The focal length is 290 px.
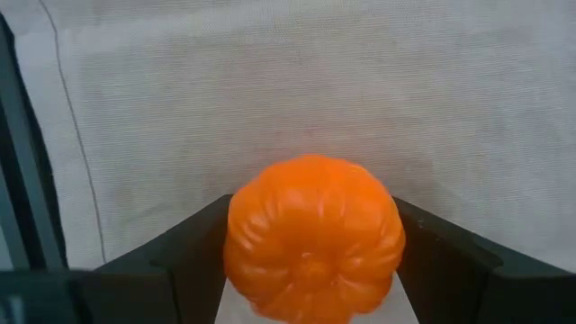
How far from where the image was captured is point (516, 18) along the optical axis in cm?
10.0

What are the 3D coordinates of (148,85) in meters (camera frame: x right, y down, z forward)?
(-0.050, -0.027, 0.105)

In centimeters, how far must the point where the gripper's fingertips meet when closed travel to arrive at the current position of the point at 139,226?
6.7

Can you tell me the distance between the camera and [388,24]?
101 mm

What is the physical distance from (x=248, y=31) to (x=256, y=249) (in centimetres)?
7.3

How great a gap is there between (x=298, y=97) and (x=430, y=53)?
49 mm

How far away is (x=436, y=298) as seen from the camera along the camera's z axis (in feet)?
0.250

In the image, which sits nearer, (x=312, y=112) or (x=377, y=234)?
(x=377, y=234)

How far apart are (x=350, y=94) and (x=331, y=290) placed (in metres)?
0.065

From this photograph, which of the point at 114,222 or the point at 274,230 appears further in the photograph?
the point at 114,222

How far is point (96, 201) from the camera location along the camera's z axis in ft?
0.359

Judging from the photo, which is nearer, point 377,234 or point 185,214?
point 377,234

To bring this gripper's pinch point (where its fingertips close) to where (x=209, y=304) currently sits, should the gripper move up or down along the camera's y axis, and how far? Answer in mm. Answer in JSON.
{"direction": "down", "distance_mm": 18}

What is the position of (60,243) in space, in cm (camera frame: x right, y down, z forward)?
(-8.6, 3.2, 11.0)

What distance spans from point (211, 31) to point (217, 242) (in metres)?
0.072

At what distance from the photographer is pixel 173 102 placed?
0.345 feet

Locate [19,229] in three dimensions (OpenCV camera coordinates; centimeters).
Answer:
(-10.3, 2.7, 11.2)

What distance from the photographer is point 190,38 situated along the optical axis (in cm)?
10.3

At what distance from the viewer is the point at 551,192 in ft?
0.350

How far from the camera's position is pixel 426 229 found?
0.079 meters

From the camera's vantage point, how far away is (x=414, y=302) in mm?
88

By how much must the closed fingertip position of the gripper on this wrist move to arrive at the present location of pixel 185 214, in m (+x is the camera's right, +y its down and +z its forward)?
(-0.048, 0.002, 0.001)

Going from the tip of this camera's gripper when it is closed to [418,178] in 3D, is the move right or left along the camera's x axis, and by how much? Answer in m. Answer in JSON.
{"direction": "right", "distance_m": 0.038}

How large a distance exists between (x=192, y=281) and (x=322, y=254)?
0.033 metres
